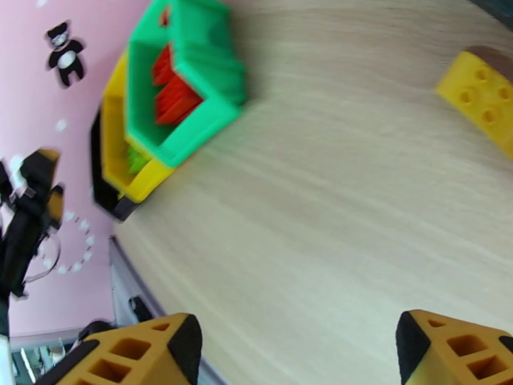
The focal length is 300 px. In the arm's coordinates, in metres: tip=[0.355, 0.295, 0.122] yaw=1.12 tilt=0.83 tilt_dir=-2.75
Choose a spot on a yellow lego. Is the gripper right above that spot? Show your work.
Yellow lego: at (474, 87)
Going straight down, the gripper lands at: (410, 261)
Offset right in the picture ≈ 0.049 m
Offset up in the picture ≈ 0.099 m
Picture right, in the arm's axes = (cos(yaw), sin(yaw)) = (cos(1.12), sin(1.12)) = (0.436, 0.900)
Picture up, in the arm's axes = (-sin(yaw), cos(yaw)) = (-0.900, 0.436)
Move = offset right × picture right + offset up × picture up = 0.049 × (0.436, 0.900) + 0.099 × (-0.900, 0.436) = (-0.068, 0.087) m
Target = tip + move = (0.355, 0.295) + (-0.068, 0.087) = (0.287, 0.382) m
Distance to move = √((-0.068)² + 0.087²) = 0.110 m
Lined up (within 0.02 m)? 0.110 ≥ 0.02, so no
